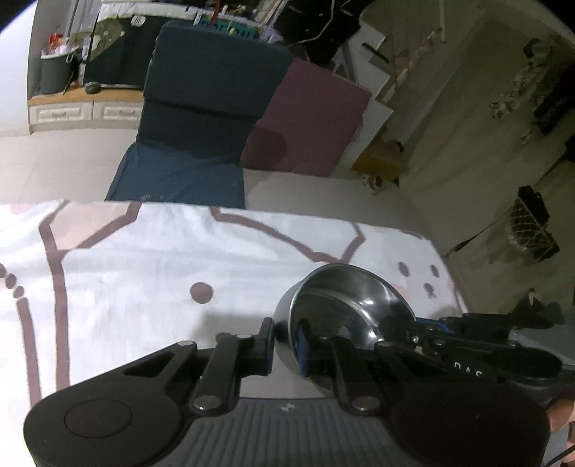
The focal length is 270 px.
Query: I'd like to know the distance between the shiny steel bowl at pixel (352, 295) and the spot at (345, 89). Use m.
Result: 1.68
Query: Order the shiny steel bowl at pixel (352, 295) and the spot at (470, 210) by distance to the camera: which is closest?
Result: shiny steel bowl at pixel (352, 295)
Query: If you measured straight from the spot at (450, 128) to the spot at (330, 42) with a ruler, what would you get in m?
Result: 1.61
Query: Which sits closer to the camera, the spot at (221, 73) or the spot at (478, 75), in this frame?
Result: spot at (221, 73)
